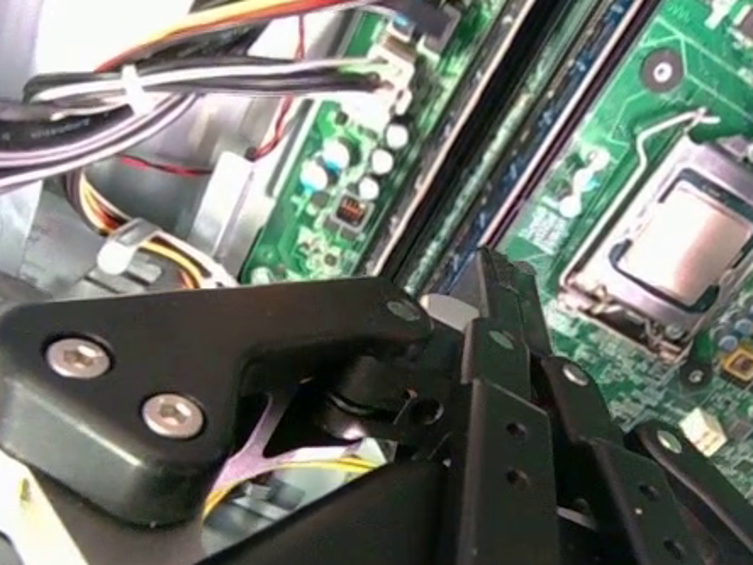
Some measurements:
**Could you tell me whether the square silver processor at x=674, y=250 would fit into a gap 10 centimeters wide? Format: JSON**
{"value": true}

